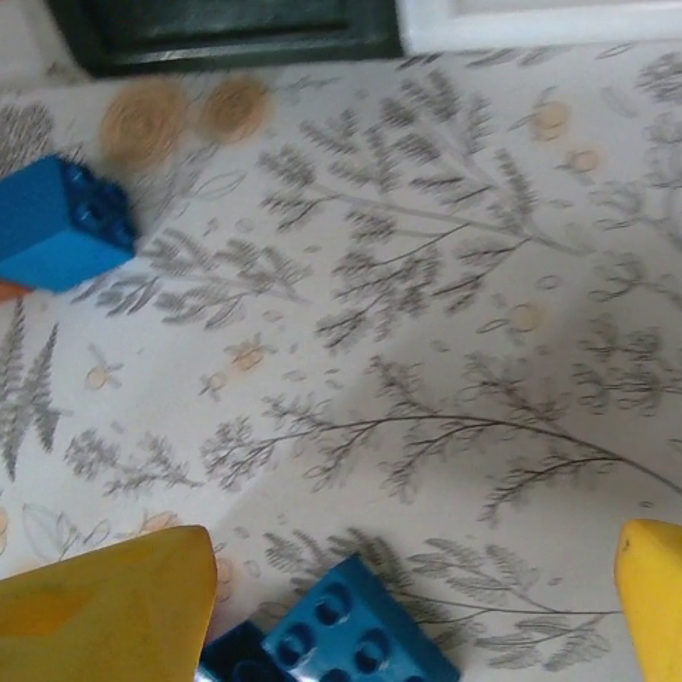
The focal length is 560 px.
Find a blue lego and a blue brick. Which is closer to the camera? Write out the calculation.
Blue lego: at (53, 223), depth ≈ 18.6 cm
Blue brick: at (236, 657), depth ≈ 16.0 cm
Depths: 16.0 < 18.6
Answer: blue brick
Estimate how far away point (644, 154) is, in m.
0.175
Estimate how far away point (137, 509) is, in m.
0.196
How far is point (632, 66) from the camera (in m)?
0.180
